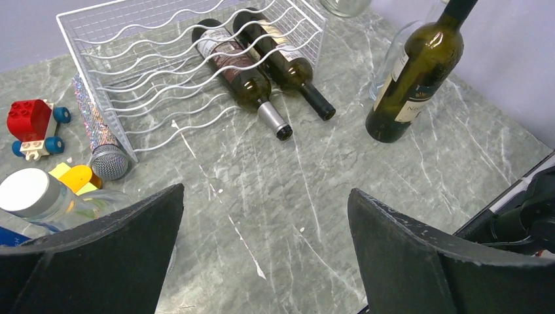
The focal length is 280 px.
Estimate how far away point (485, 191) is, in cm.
49.0
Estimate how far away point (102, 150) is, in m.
0.424
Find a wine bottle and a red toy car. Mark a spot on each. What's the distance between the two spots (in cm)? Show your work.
Wine bottle: at (430, 55), depth ≈ 37.0 cm
Red toy car: at (35, 117), depth ≈ 43.7 cm
Offset in the image plane ≈ 58.5 cm
Depth offset = 43.7 - 37.0 = 6.7 cm
Total distance = √(offset in the image plane² + depth offset²) = √(58.5² + 6.7²) = 58.9 cm
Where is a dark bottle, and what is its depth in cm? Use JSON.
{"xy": [288, 67], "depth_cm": 51.3}
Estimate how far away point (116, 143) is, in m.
0.452
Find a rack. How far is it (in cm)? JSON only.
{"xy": [143, 70], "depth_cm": 57.7}
